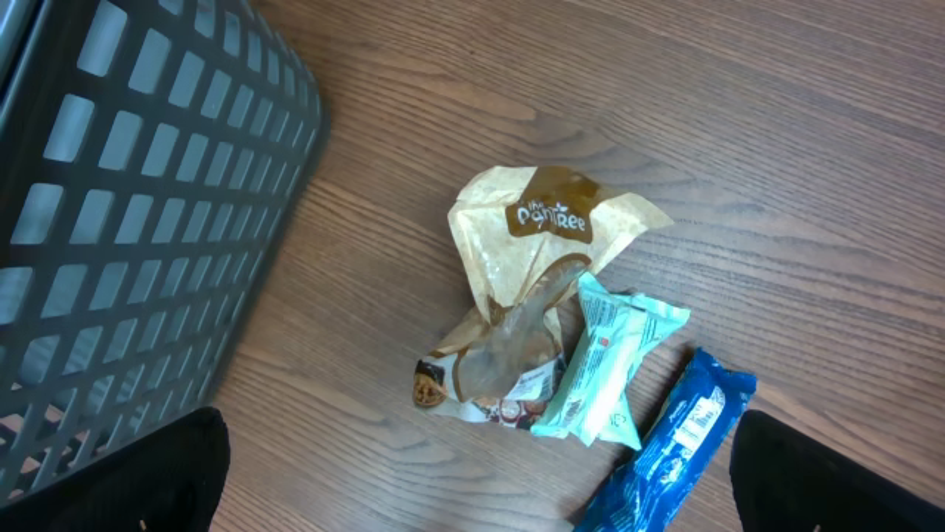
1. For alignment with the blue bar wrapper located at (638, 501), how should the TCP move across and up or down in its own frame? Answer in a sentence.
To center the blue bar wrapper located at (638, 501) on the tool axis, the gripper moves 117 mm to the right and 225 mm down.
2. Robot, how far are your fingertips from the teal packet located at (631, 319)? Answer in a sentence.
Measured at the fingertips, my distance to the teal packet located at (631, 319) is 263 mm.
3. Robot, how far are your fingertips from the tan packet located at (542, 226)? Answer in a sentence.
Measured at the fingertips, my distance to the tan packet located at (542, 226) is 230 mm.
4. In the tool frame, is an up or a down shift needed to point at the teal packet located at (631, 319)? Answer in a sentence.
To aim directly at the teal packet located at (631, 319), the end effector must shift, in its own frame, down.
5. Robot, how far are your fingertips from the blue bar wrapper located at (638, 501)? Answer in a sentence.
Measured at the fingertips, my distance to the blue bar wrapper located at (638, 501) is 301 mm.
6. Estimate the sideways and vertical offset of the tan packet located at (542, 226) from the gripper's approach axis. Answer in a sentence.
To center the tan packet located at (542, 226) on the tool axis, the gripper moves 44 mm to the right and 41 mm down.
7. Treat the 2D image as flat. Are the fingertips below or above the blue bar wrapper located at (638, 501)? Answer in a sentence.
The fingertips appear above the blue bar wrapper located at (638, 501) in the 2D image.
